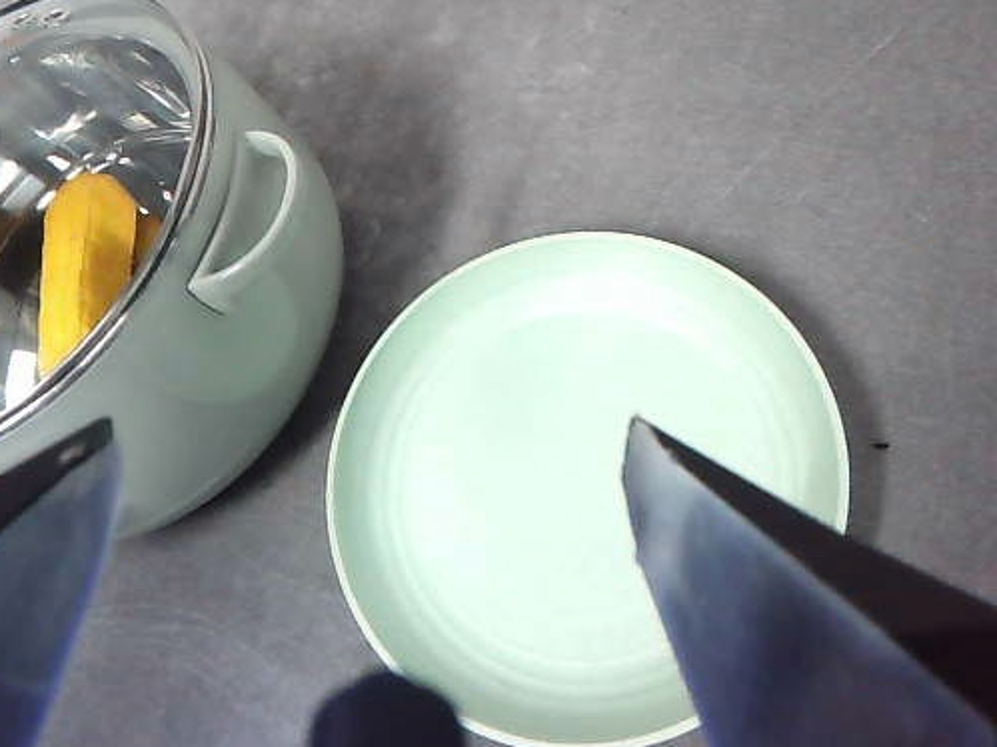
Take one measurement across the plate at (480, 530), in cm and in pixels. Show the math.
Physical size ≈ 19.4 cm
Edges: (426, 683), (730, 272)
Apparent size = √((730 − 426)² + (683 − 272)²) = 511 px
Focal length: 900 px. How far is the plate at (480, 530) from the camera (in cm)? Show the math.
Depth = focal length × physical size ÷ apparent size = 900 × 19.4 ÷ 511 = 34.2 cm
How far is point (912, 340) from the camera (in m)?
0.334
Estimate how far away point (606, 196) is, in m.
0.419
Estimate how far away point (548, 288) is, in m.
0.395
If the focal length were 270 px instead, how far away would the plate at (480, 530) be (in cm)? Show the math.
Depth = focal length × physical size ÷ apparent size = 270 × 19.4 ÷ 511 = 10.3 cm
